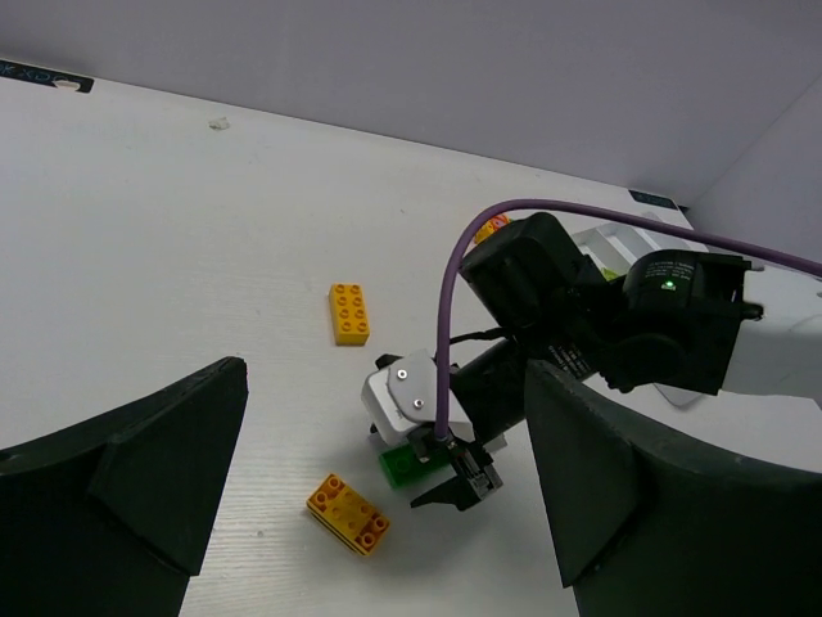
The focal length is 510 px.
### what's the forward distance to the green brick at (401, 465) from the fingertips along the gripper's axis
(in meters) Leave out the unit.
0.095

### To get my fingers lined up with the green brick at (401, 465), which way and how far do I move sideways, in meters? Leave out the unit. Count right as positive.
0.005

